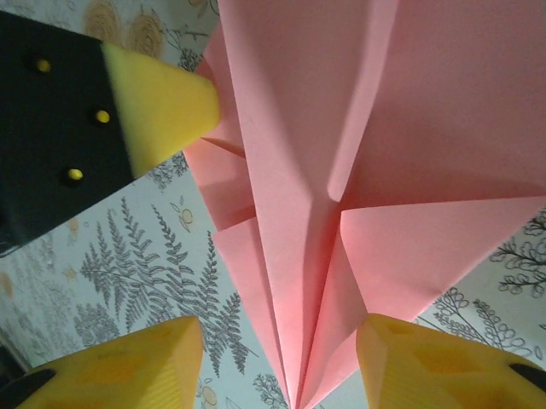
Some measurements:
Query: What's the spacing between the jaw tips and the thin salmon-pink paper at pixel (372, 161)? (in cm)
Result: Approximately 5.9 centimetres
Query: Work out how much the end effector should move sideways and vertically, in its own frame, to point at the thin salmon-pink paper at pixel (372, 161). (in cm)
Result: Right: 3.0 centimetres; up: 3.9 centimetres
